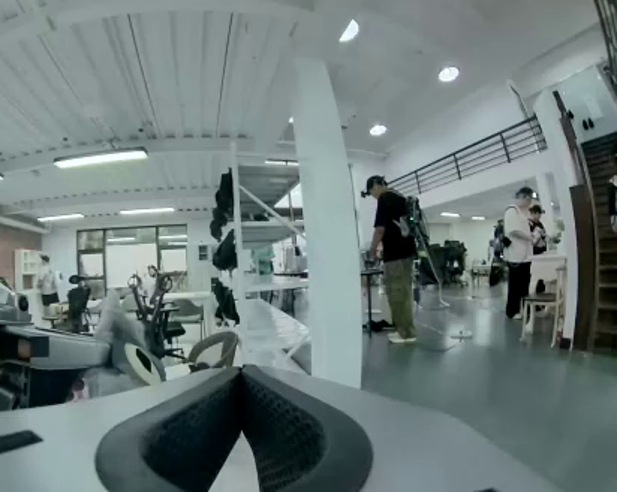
Say how far the spot at pixel (328, 121) is from the spot at pixel (325, 349).
[a] 6.48 m
[b] 2.42 m
[c] 3.96 m
[d] 1.48 m
Answer: [d] 1.48 m
What's farther from the viewpoint: the spot at pixel (276, 91) or the spot at pixel (328, 201)?
[a] the spot at pixel (276, 91)
[b] the spot at pixel (328, 201)
Answer: [a] the spot at pixel (276, 91)
Now find how far the spot at pixel (205, 150) is from the spot at pixel (276, 91).
[a] 1.20 m
[b] 1.86 m
[c] 0.50 m
[d] 0.78 m
Answer: [a] 1.20 m
Please compare the spot at pixel (325, 349) and the spot at pixel (116, 100) and say which is nearer to the camera.
[a] the spot at pixel (325, 349)
[b] the spot at pixel (116, 100)
Answer: [a] the spot at pixel (325, 349)
Check which of the spot at pixel (328, 121) and the spot at pixel (205, 150) is farther from the camera.
[a] the spot at pixel (328, 121)
[b] the spot at pixel (205, 150)
Answer: [b] the spot at pixel (205, 150)
What's the camera depth reading for the spot at pixel (271, 353)?
[a] 2.29 m
[b] 1.37 m
[c] 3.82 m
[d] 6.38 m
Answer: [a] 2.29 m
